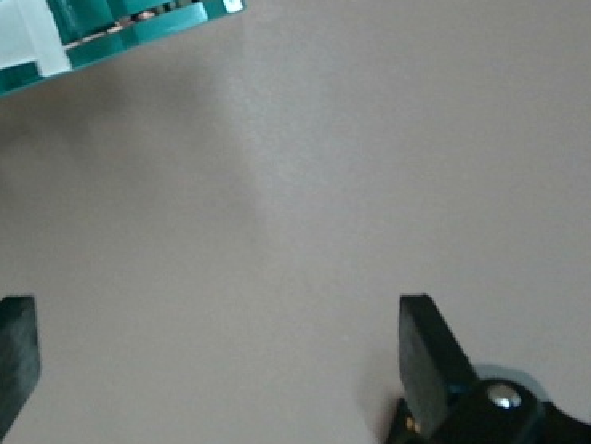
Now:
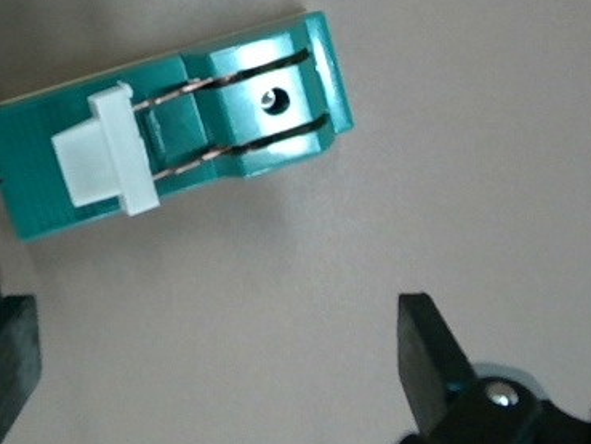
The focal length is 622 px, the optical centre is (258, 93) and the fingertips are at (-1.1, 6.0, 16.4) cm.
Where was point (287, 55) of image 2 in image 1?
out of view
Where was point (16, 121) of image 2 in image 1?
out of view
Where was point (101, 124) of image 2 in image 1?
out of view
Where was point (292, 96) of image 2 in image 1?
out of view
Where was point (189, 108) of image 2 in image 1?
out of view
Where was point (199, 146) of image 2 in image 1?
[105, 23]
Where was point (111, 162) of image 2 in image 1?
[25, 31]
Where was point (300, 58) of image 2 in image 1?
out of view
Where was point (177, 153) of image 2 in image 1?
[87, 29]
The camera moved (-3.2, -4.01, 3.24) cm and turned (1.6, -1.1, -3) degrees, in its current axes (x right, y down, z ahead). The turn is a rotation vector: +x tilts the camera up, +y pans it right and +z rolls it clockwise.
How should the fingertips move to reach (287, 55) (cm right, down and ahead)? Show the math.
Match in image 1: out of view, so can't triangulate
Estimated depth ≈ 19.1 cm
Right of the camera = (x - centre x) * depth / focal length = (287 - 258) * 19.1 / 622 = 0.9 cm
Down from the camera = (y - centre y) * depth / focal length = (55 - 93) * 19.1 / 622 = -1.2 cm
From the fingertips = (right, down, depth) - fingertips = (0.9, -1.2, 19.1) - (-1.1, 6.0, 16.4) = (2.0, -7.2, 2.7) cm
Is that point where the fingertips would close? no
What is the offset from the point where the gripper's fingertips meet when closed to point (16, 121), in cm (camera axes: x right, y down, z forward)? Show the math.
Match in image 1: out of view, so can't triangulate
Estimated depth ≈ 19.4 cm
Right of the camera = (x - centre x) * depth / focal length = (16 - 258) * 19.4 / 622 = -7.5 cm
Down from the camera = (y - centre y) * depth / focal length = (121 - 93) * 19.4 / 622 = 0.9 cm
From the fingertips = (right, down, depth) - fingertips = (-7.5, 0.9, 19.4) - (-1.1, 6.0, 16.4) = (-6.4, -5.1, 3.0) cm
Is that point where the fingertips would close? no
